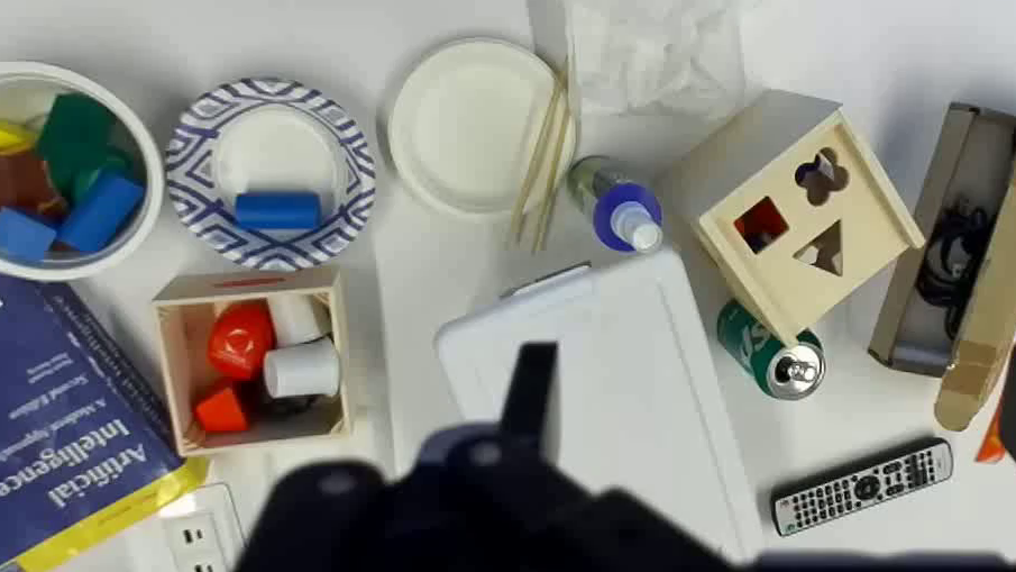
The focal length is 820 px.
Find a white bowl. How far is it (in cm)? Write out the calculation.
Pixel: (7, 90)
Opposite edges: (37, 63), (37, 279)
Apparent size = 279 - 63 = 216 px
True size ≈ 15.5 cm
Distance from the camera = focal length * true size / apparent size = 820 * 15.5 / 216 = 58.8 cm
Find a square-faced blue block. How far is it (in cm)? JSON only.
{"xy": [21, 234], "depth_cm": 59.4}
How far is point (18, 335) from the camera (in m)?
0.636
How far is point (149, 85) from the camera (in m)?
0.633
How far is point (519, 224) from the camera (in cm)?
74.0
